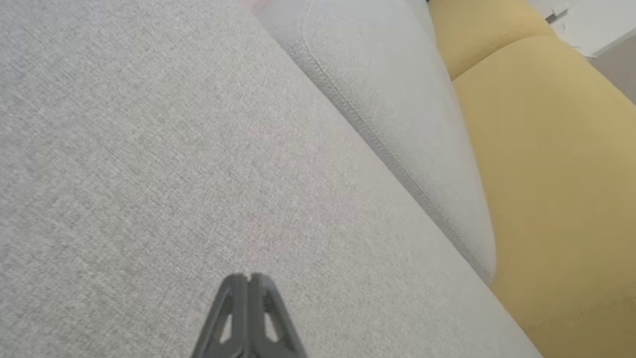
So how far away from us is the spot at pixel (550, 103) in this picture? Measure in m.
1.158 meters
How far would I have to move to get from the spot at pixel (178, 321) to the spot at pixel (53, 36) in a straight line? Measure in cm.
13.5 centimeters
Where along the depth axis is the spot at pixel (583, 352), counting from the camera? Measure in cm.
71.5 centimeters
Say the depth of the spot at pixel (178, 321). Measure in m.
0.150 meters
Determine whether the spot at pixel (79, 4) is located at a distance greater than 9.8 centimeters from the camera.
yep
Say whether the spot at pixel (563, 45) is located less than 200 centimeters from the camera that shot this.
yep
